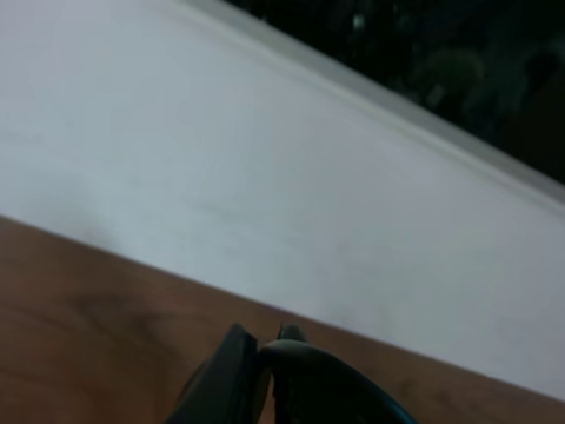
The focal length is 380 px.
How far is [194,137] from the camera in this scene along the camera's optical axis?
1.500 feet

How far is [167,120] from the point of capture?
17.44 inches

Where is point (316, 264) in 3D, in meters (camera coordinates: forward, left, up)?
(0.591, -0.050, -0.080)

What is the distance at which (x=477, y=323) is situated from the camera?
2.283ft

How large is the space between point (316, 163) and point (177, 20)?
0.226 m

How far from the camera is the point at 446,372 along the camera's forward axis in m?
0.747

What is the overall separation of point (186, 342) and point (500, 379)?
0.680 m

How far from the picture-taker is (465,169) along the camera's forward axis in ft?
1.656

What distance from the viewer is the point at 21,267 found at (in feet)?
1.558

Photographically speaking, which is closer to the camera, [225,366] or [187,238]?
[225,366]

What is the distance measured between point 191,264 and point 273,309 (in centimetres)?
16.4

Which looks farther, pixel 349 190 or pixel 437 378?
pixel 437 378

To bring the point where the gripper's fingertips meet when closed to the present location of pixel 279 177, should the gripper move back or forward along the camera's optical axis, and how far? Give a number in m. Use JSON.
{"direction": "forward", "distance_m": 0.403}

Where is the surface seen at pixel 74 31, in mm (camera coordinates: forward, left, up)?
(380, 214, 186)

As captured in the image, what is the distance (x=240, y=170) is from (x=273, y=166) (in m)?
0.042

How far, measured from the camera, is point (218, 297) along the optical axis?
0.604m

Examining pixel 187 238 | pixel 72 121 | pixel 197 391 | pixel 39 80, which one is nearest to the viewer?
pixel 197 391

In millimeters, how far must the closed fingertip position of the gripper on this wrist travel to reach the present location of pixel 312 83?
382

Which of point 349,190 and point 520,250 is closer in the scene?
point 349,190

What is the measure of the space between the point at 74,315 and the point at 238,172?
27.3cm

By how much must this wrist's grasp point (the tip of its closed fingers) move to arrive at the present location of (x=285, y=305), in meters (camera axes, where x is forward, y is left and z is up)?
(0.549, -0.009, -0.123)

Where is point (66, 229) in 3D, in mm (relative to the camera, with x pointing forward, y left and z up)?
(529, 309, -24)

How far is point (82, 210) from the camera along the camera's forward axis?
20.17 inches

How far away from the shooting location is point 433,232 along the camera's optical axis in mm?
565

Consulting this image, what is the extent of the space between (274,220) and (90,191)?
25.1 centimetres

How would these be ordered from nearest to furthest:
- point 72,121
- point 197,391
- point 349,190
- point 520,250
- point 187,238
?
point 197,391, point 72,121, point 349,190, point 187,238, point 520,250

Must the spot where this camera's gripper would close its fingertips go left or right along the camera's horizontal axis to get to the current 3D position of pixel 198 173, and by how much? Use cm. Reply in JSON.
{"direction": "left", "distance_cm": 10.3}
